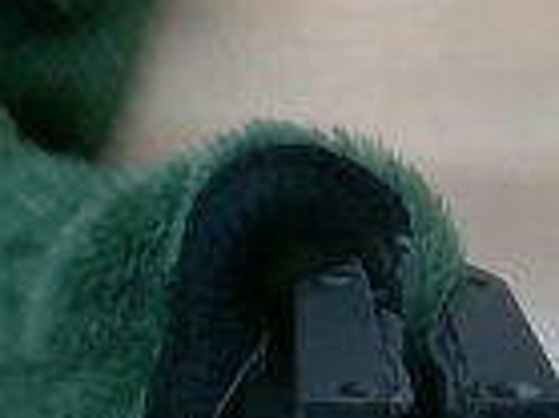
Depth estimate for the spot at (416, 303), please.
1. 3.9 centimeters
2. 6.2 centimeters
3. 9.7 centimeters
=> 3.
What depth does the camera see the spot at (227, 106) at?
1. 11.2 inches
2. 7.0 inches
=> 2.
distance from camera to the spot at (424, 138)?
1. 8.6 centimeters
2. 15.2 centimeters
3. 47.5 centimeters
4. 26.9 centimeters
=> 2.
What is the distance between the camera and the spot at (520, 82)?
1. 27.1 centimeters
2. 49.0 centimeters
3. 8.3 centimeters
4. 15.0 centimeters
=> 4.
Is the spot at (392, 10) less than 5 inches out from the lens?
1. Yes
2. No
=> 2.
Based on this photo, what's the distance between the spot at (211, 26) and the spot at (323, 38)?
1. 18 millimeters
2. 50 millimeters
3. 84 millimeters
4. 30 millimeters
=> 4.
